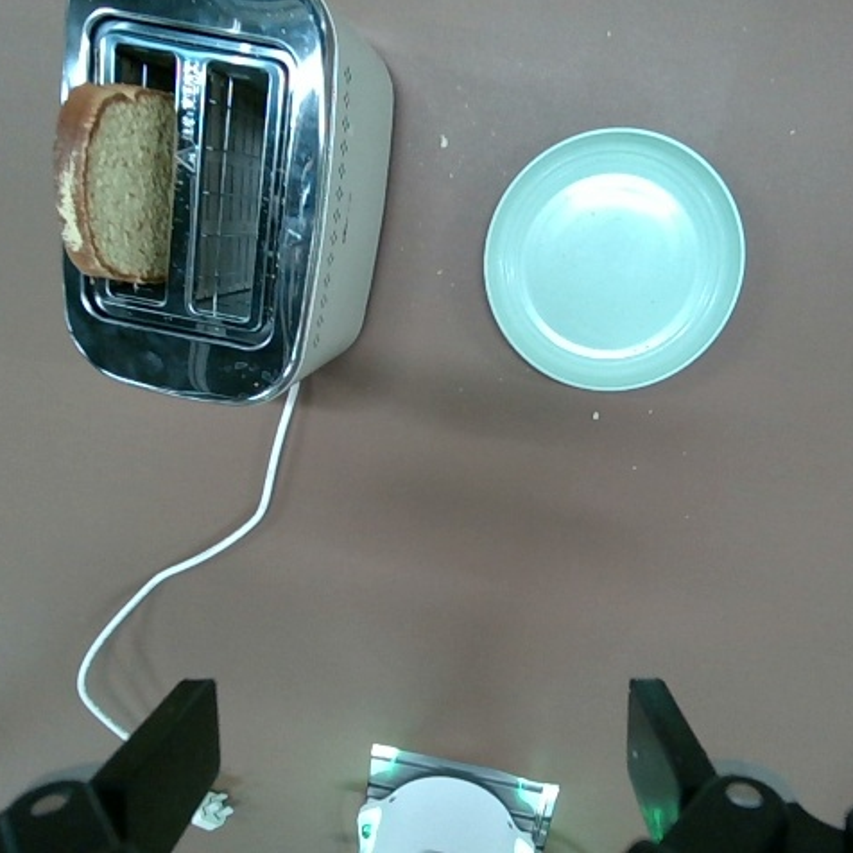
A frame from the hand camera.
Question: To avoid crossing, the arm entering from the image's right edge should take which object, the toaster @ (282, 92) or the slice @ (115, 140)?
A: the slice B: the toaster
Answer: B

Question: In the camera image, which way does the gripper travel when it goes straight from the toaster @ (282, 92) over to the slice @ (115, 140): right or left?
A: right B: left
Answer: B

